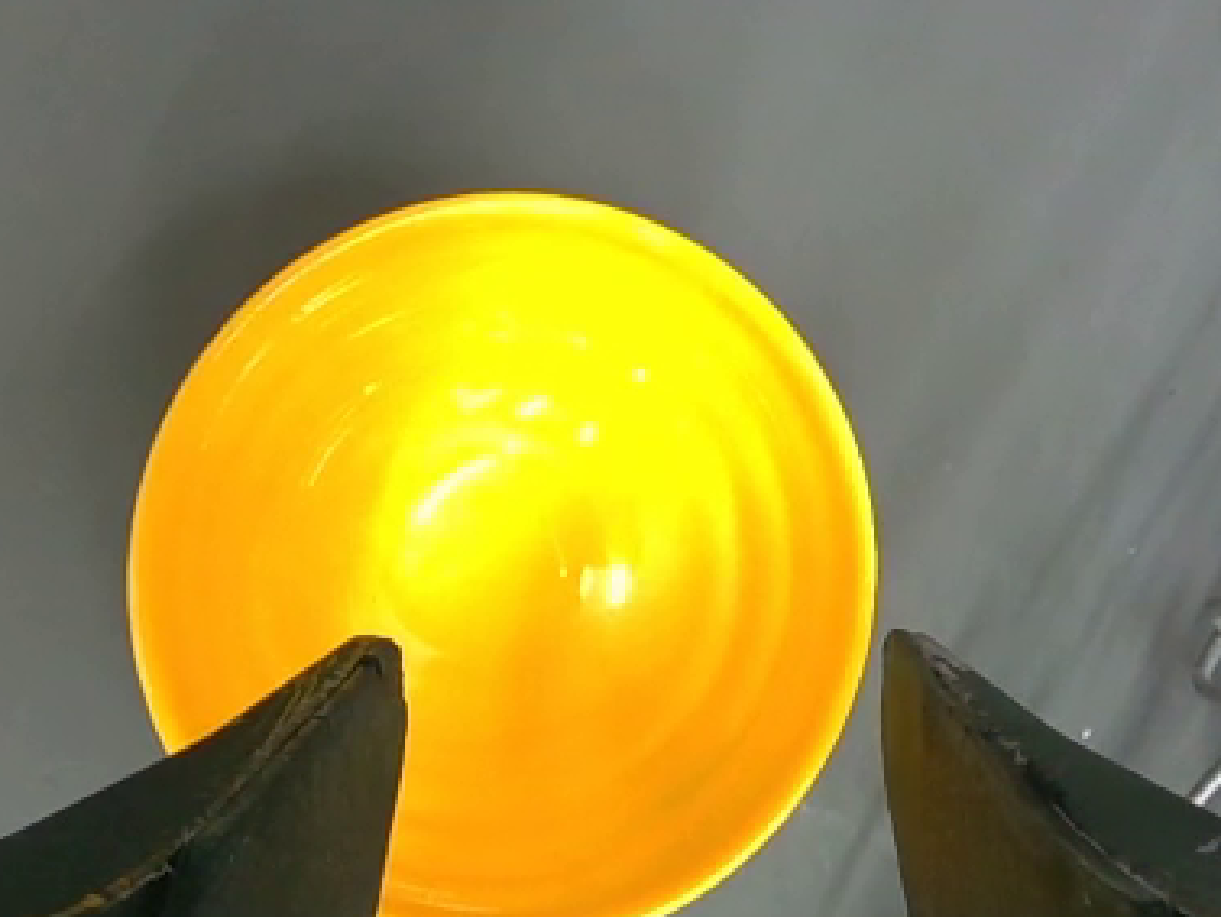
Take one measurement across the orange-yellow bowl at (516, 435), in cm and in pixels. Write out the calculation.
Physical size ≈ 12.2 cm
Edges: (235, 314), (788, 808)
Size in the image = sqrt((788 - 235)^2 + (808 - 314)^2) = 742 px
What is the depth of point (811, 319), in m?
0.279
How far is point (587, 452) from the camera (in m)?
0.240
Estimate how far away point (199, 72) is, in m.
0.241
